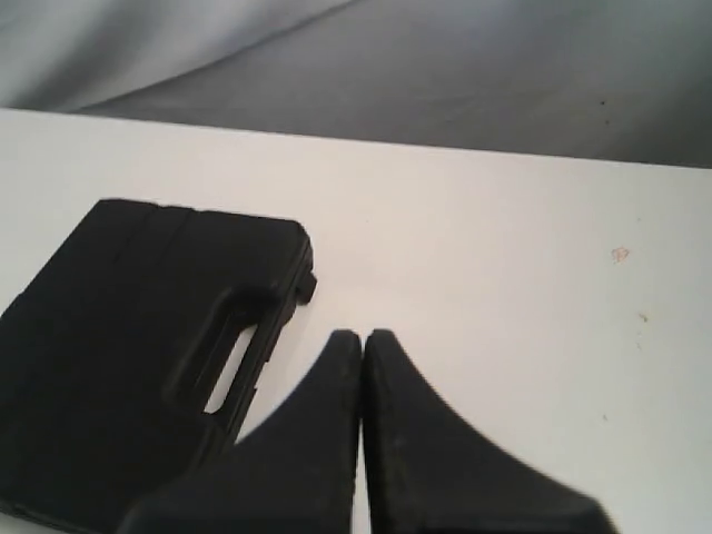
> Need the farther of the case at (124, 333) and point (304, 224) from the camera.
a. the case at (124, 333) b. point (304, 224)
b. point (304, 224)
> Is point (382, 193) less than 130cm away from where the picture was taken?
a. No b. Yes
b. Yes
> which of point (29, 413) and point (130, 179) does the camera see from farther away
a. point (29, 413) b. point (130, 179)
b. point (130, 179)
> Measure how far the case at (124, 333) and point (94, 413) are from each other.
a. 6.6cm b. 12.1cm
a. 6.6cm
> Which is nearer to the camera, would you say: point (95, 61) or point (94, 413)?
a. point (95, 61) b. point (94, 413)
b. point (94, 413)
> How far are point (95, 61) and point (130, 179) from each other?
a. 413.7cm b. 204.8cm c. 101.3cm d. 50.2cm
d. 50.2cm
